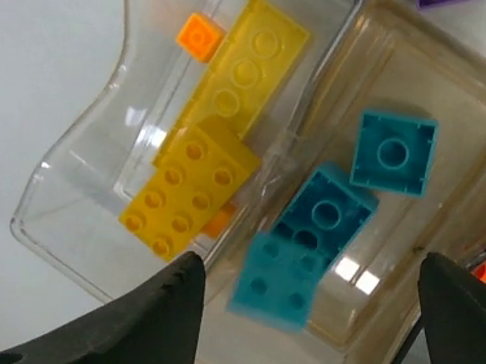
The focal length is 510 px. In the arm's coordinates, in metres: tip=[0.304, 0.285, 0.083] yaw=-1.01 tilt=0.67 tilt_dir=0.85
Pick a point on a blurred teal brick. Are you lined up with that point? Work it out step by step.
Blurred teal brick: pixel (277, 280)
Where the gripper would land, going straight down: (352, 203)
Offset right in the image: about -0.033 m
Offset up in the image: about -0.034 m
Image right, in the arm's axes = (cos(yaw), sin(yaw)) = (cos(-1.01), sin(-1.01)) = (0.532, -0.847)
Image up, in the arm's axes = (-sin(yaw), cos(yaw)) = (0.847, 0.532)
Move = offset right * image right + offset up * image up = -0.033 * (0.532, -0.847) + (-0.034) * (0.847, 0.532) = (-0.046, 0.010) m
Goal = tip + move = (0.304, 0.285) + (-0.046, 0.010) = (0.258, 0.295) m
Distance to move = sqrt((-0.046)^2 + 0.010^2) = 0.047 m
Lined up (within 0.02 m)? 0.047 >= 0.02, so no
